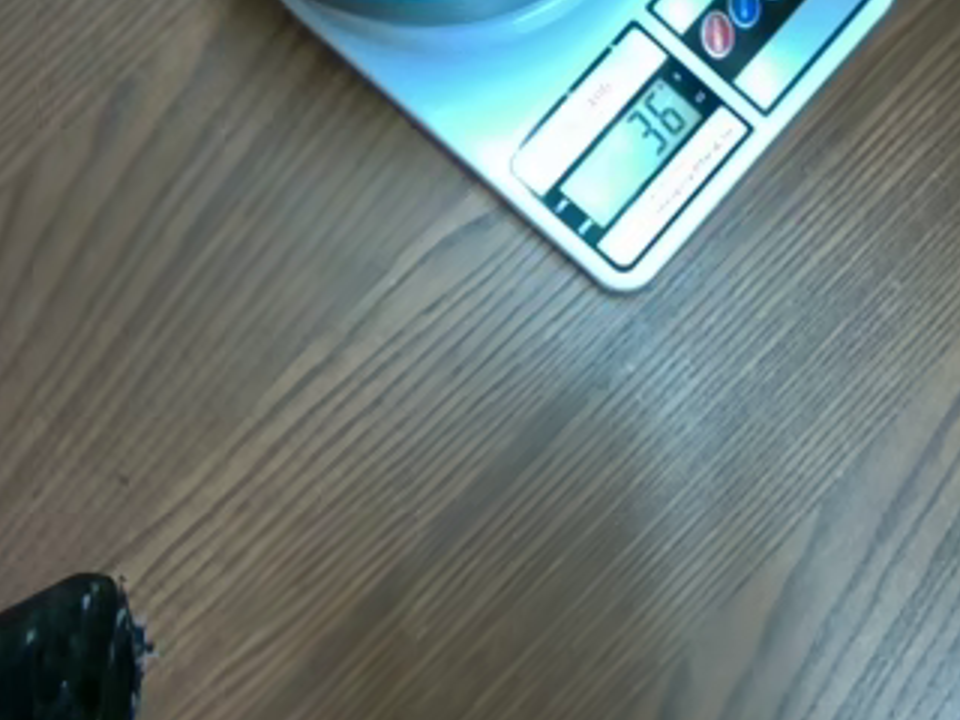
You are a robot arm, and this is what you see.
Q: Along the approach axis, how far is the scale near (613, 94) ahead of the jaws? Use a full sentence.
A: Counting only the direction the gripper points, the scale near (613, 94) is ahead of the jaw tips by 0.253 m.
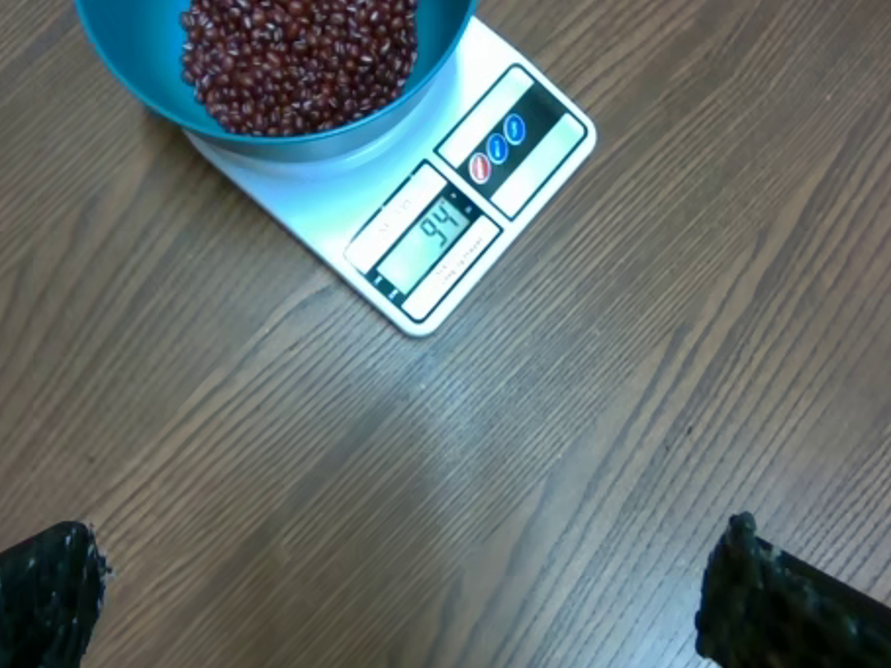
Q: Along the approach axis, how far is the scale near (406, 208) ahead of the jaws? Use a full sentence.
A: Counting only the direction the gripper points, the scale near (406, 208) is ahead of the jaw tips by 0.252 m.
